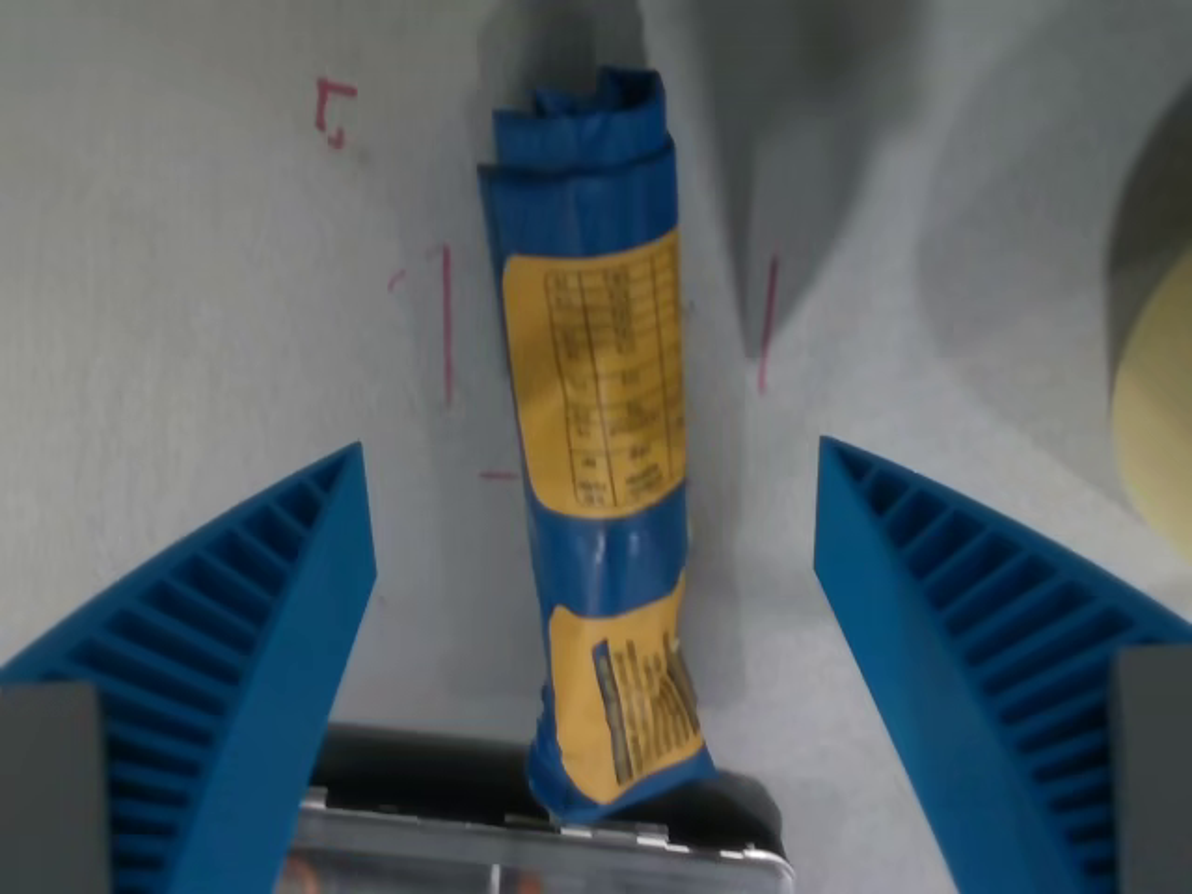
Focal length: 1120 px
**Any idea how wide the yellow printed label at (593, 325) is? Tell me briefly.**
The yellow printed label at (593, 325) is roughly 3.0 cm across.

